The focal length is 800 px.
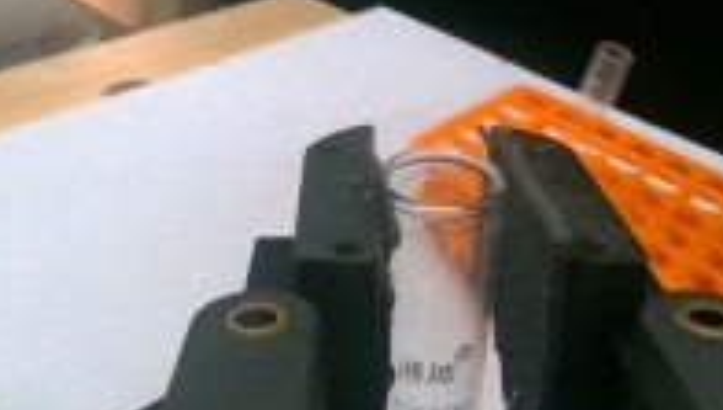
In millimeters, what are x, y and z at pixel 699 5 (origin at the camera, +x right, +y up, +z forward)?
(467, 276, 1106)

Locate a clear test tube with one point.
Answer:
(429, 352)

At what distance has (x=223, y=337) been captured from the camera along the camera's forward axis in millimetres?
72

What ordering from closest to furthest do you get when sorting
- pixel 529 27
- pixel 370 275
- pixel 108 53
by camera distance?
pixel 370 275 → pixel 108 53 → pixel 529 27

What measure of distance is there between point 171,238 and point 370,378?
33.0 cm

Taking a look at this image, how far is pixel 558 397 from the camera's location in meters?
0.083

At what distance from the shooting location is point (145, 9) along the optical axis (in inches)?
81.25

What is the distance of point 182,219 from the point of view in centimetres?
41.5

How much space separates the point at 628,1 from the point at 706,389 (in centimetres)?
121.1

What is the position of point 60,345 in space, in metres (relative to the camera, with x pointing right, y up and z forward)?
(-0.125, -0.058, 0.333)

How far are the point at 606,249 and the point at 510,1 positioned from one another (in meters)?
1.312

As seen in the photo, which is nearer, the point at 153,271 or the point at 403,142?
the point at 153,271

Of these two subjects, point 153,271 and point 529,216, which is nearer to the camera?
point 529,216

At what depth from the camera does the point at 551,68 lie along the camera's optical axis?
4.300ft

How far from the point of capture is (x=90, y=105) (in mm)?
495

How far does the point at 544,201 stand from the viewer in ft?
0.298

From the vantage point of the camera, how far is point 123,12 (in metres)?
2.144

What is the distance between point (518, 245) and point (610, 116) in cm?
50.4
